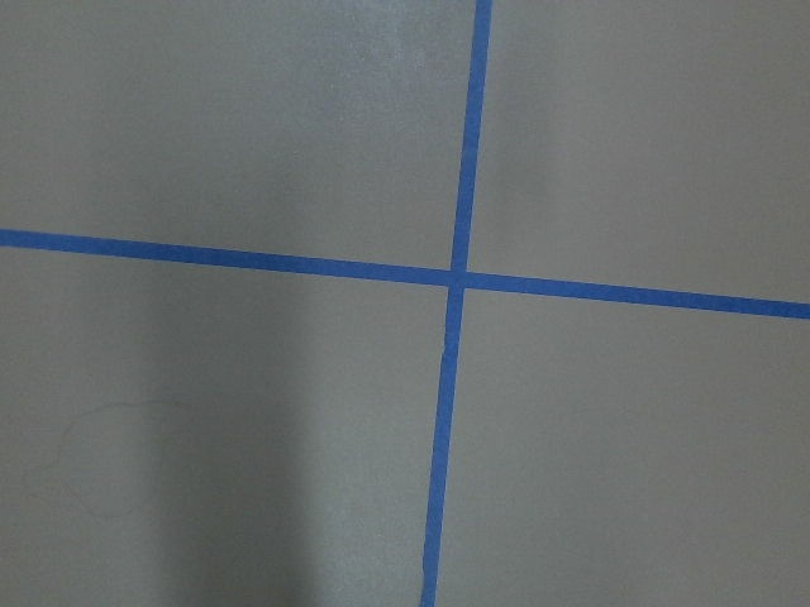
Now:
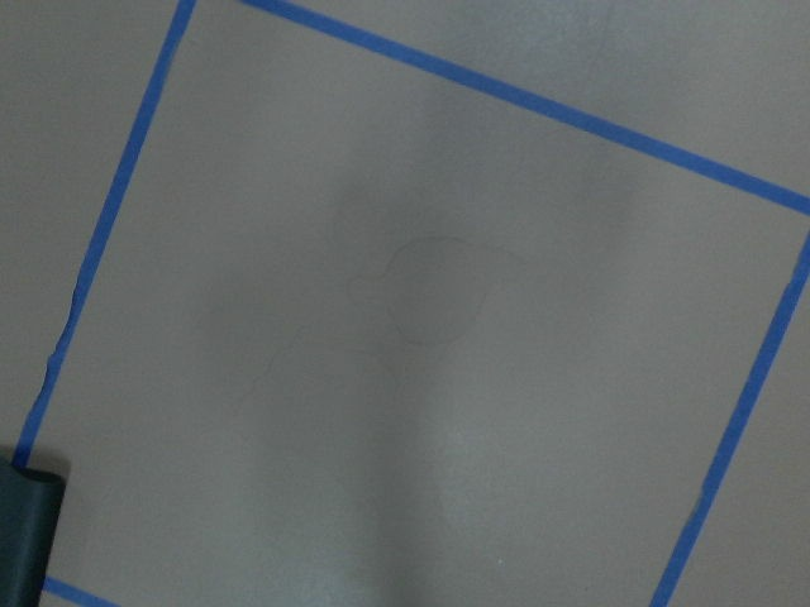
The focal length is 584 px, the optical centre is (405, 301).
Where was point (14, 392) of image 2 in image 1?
out of view
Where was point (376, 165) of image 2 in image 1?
out of view
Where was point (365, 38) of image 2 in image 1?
out of view
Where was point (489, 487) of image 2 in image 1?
out of view
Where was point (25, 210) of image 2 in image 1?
out of view
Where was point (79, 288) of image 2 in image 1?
out of view
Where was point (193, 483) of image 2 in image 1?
out of view
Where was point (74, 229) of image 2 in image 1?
out of view
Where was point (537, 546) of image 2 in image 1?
out of view
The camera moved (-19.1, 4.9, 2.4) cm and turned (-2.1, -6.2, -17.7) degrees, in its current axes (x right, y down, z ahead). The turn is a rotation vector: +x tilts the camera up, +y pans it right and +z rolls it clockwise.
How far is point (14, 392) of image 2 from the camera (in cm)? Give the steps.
In image 1: out of view, so can't triangulate
Depth by eye ~ 36.5 cm
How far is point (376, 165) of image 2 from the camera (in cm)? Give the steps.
In image 1: out of view, so can't triangulate
Depth by eye ~ 34.7 cm
